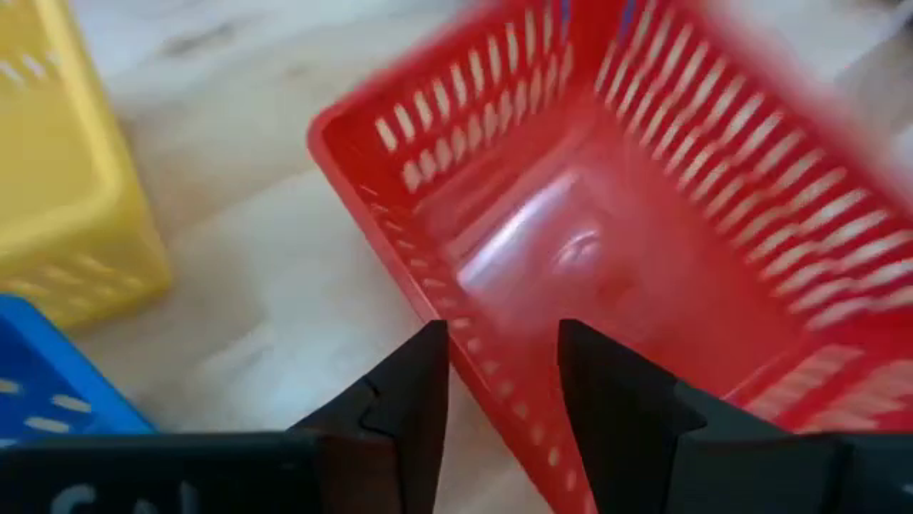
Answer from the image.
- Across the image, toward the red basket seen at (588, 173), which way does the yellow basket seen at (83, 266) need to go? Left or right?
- Right
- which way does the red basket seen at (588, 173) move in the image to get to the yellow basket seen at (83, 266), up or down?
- Down
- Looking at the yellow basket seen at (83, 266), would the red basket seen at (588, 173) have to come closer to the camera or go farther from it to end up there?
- Closer
